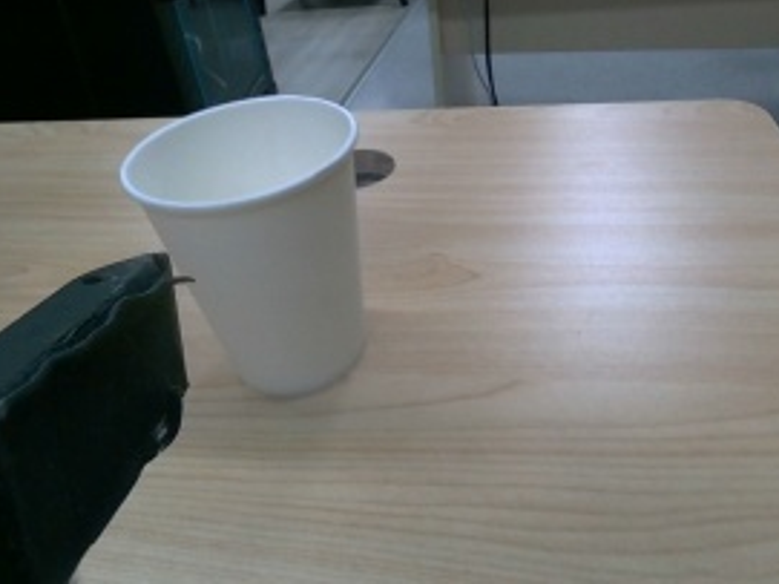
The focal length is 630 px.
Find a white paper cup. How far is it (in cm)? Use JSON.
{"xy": [251, 240], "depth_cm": 18.2}
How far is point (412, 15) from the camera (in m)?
2.988
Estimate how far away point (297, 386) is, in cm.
23.1
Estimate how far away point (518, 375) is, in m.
0.231
